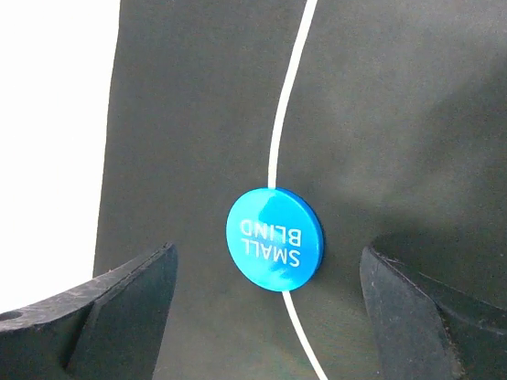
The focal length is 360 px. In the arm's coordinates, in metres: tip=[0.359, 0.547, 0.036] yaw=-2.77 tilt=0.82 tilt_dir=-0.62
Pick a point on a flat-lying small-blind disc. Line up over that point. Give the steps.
Flat-lying small-blind disc: pixel (274, 239)
Spot straight below the gripper: (289, 242)
Offset right in the picture ≈ -0.009 m
Offset up in the picture ≈ 0.000 m
Picture right, in the arm's axes = (cos(yaw), sin(yaw)) = (cos(-2.77), sin(-2.77)) = (-0.932, -0.363)
Picture up, in the arm's axes = (-sin(yaw), cos(yaw)) = (0.363, -0.932)
Move = offset right * picture right + offset up * picture up = -0.009 * (-0.932, -0.363) + 0.000 * (0.363, -0.932) = (0.008, 0.003) m
New position = tip + move = (0.359, 0.547) + (0.008, 0.003) = (0.367, 0.550) m
Length of the move = sqrt(0.008^2 + 0.003^2) = 0.009 m
Lined up before the move (within 0.02 m)? 0.009 < 0.02, so yes
